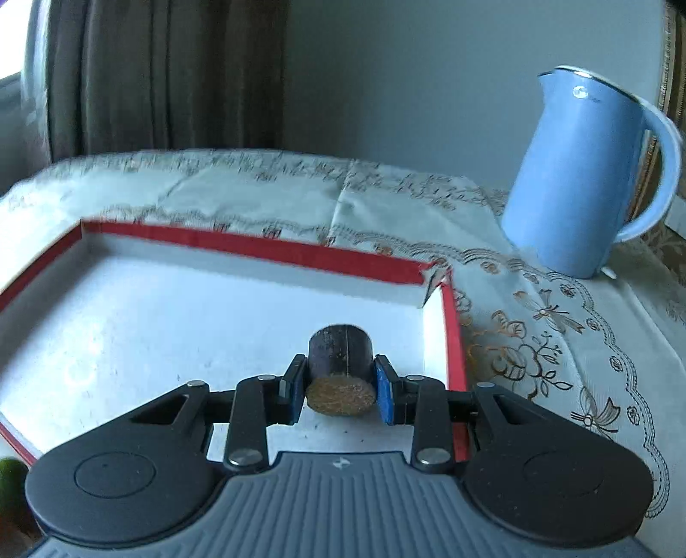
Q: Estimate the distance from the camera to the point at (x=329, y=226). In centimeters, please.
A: around 30.8 cm
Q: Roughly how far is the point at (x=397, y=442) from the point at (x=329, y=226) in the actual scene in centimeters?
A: around 21.6 cm
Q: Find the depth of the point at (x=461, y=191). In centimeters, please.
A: around 43.5 cm
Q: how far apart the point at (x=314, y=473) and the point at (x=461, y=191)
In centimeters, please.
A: around 45.8 cm
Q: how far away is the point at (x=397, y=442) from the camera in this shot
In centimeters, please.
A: around 14.4 cm
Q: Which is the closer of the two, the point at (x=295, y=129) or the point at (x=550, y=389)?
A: the point at (x=550, y=389)
